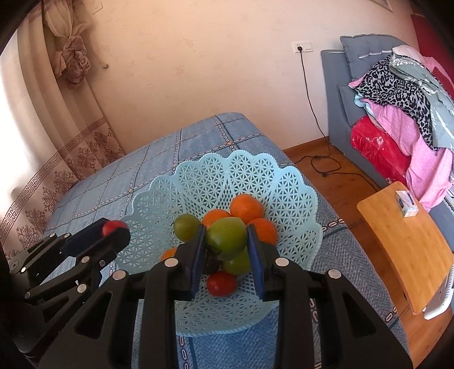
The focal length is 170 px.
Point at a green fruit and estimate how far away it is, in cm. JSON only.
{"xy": [185, 224], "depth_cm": 18.3}
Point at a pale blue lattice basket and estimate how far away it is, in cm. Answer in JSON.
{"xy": [204, 185], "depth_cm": 24.4}
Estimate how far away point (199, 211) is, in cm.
23.7
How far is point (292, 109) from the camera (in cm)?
120.4
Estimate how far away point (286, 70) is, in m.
1.00
